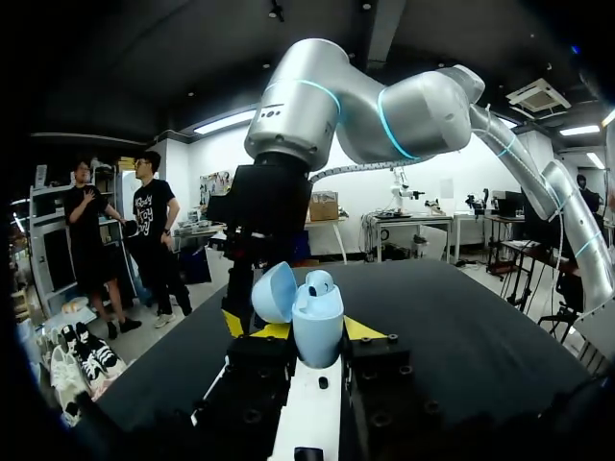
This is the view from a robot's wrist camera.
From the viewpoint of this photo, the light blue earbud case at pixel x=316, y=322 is 0.08 m away.
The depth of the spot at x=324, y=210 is 2.41 m.
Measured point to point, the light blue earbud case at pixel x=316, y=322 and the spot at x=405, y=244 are 3.22 m apart.
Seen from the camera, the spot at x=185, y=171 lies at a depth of 3.07 m.
